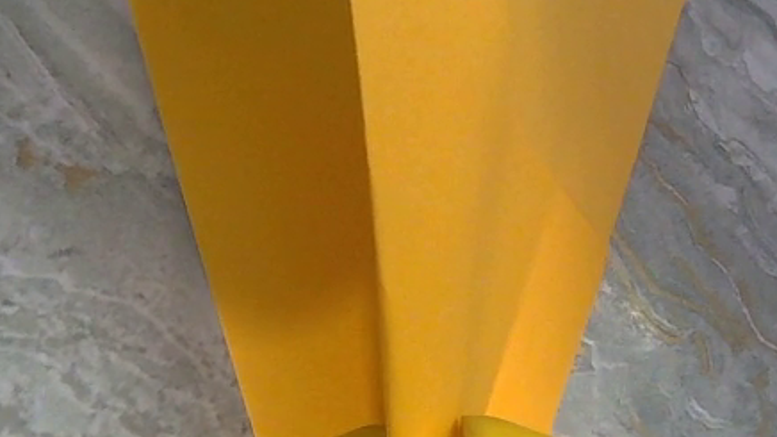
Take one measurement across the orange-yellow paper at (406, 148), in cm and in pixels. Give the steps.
Real size ≈ 8.7 cm
Edges: (150, 71), (615, 211)
Apparent size = √((615 - 150)² + (211 - 71)²) = 486 px
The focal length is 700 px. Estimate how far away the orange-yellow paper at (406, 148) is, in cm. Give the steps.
Distance = focal length × real size / apparent size = 700 × 8.7 / 486 = 12.5 cm
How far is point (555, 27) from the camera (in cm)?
13.7
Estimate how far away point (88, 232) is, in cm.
10.2
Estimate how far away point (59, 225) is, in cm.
10.1
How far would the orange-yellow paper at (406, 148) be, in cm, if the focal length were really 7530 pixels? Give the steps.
Distance = focal length × real size / apparent size = 7530 × 8.7 / 486 = 134.8 cm
